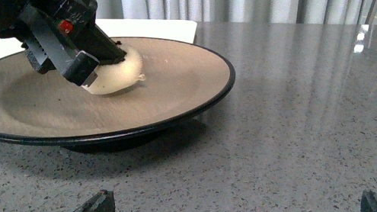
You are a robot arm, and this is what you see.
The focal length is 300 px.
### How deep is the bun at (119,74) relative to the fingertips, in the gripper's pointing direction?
188 millimetres.

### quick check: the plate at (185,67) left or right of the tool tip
Left.

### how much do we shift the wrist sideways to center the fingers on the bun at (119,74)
Left 88 millimetres.

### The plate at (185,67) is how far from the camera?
317 millimetres.

